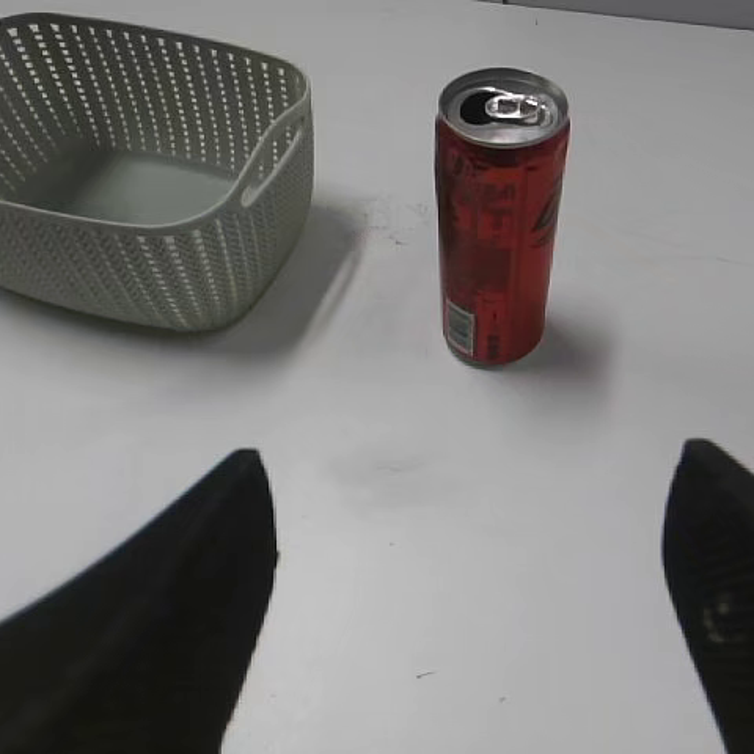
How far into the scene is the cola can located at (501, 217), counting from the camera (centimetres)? 31.6
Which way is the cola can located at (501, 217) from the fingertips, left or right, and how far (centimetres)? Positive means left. -1.6
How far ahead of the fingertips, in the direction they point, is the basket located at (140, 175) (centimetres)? 39.5
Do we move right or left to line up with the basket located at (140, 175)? left
